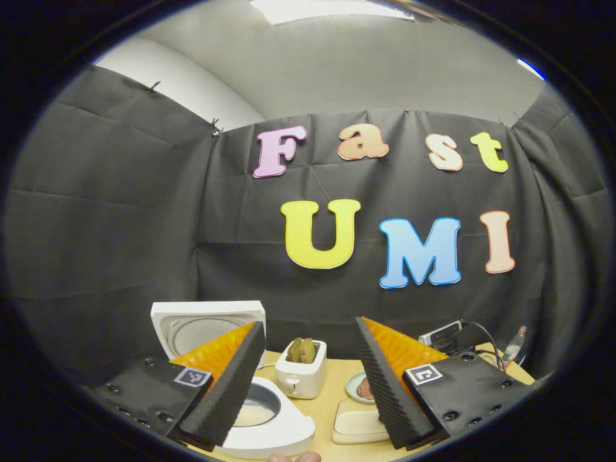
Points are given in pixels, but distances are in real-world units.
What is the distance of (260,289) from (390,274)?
0.588 meters

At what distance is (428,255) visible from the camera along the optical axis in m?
0.717

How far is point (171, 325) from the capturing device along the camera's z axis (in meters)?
0.315

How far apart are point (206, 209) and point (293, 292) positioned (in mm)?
725

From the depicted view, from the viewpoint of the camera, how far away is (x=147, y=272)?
2.374 ft

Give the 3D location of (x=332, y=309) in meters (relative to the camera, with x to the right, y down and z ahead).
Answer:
(0.104, 0.381, 0.812)

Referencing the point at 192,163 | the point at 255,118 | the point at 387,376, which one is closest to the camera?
the point at 387,376

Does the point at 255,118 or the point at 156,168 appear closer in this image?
the point at 156,168

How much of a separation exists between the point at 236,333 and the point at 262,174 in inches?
40.60

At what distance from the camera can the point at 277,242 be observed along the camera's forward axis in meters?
0.930

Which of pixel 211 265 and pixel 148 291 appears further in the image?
pixel 211 265

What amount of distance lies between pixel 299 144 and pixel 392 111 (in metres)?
0.582

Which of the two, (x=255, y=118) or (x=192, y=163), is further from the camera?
(x=255, y=118)

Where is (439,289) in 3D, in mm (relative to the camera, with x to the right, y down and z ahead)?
(535, 265, 680)

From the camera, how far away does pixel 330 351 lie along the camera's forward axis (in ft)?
2.551

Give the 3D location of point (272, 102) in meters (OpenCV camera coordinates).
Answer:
(-0.484, -2.015, 2.291)

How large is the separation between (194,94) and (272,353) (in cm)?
246.5

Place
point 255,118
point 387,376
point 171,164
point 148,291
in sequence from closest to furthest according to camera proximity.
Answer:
point 387,376
point 148,291
point 171,164
point 255,118

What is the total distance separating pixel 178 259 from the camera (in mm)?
904

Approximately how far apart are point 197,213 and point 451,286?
52.68 inches

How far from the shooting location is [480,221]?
0.664 m

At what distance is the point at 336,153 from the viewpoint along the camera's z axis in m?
0.944

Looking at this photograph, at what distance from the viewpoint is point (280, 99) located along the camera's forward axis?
7.240 ft
